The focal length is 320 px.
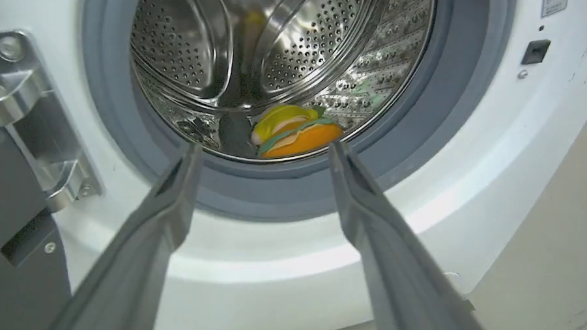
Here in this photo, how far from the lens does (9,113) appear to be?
170mm

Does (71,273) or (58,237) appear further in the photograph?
(71,273)

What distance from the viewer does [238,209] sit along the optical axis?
1.064 ft

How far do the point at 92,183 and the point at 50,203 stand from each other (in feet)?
0.15

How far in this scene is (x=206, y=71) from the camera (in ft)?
1.96

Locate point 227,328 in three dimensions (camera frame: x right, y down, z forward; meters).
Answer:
(-0.090, 0.218, 0.441)

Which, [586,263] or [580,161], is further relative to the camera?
[580,161]

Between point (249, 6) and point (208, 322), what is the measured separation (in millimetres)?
495

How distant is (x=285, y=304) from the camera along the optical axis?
43.9 cm

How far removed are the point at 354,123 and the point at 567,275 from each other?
1.897 feet

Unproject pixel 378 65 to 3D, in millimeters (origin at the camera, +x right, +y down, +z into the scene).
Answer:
(152, -182, 577)

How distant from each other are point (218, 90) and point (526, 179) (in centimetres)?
52.0

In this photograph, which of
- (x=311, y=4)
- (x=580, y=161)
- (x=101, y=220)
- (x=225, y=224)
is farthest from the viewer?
(x=580, y=161)

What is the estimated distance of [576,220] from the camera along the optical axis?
2.473 ft

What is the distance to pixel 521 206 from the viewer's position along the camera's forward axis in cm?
43.1

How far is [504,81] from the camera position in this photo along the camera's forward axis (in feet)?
1.01

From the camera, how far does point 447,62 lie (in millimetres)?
315

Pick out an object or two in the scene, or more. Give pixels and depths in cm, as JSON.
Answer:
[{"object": "grey gasket", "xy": [466, 65], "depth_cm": 29.4}]
